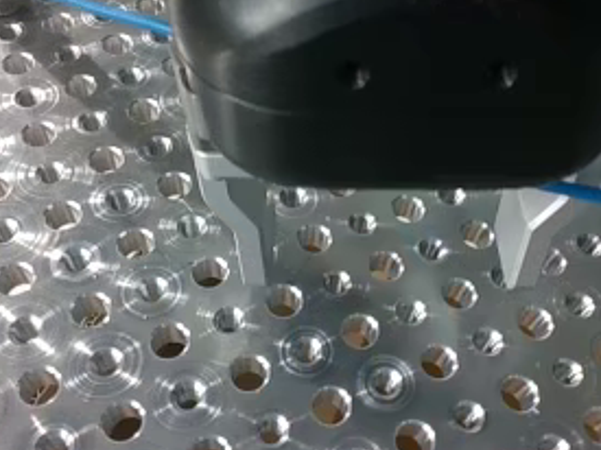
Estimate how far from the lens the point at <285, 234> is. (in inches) 6.9 in
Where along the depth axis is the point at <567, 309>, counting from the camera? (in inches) 6.6 in
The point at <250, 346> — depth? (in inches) 6.2 in
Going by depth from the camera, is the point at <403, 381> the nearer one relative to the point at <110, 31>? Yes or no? yes
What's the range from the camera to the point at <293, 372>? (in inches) 6.1 in
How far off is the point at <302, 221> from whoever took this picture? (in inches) 7.0 in
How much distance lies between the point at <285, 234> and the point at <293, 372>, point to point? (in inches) 1.5 in
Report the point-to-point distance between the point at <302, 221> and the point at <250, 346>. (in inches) 1.5 in
